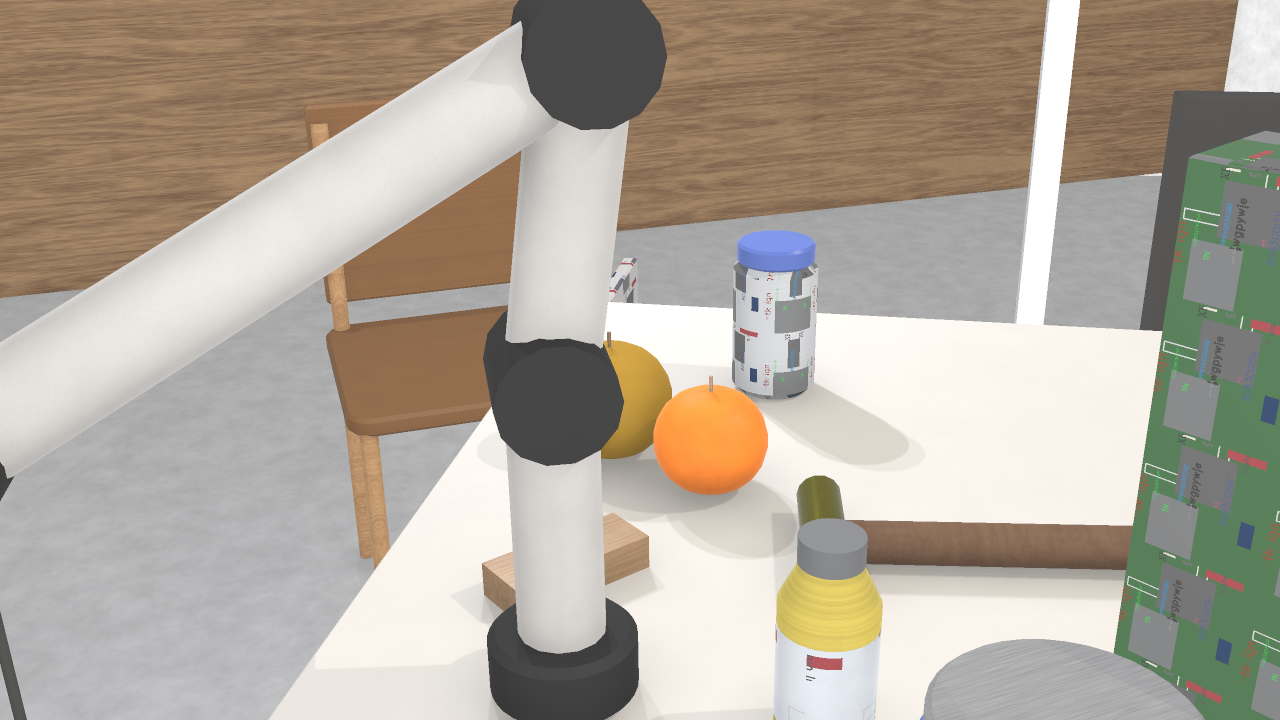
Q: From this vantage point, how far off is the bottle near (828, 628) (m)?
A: approximately 0.546 m
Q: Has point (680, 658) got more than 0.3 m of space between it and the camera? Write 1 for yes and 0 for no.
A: 1
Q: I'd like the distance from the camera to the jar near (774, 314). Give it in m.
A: approximately 0.912 m
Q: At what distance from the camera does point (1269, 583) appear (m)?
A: approximately 0.462 m
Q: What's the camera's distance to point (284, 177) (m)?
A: approximately 0.477 m
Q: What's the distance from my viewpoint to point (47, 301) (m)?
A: approximately 3.764 m
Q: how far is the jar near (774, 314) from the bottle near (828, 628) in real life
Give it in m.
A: approximately 0.394 m
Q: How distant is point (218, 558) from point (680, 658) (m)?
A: approximately 1.960 m
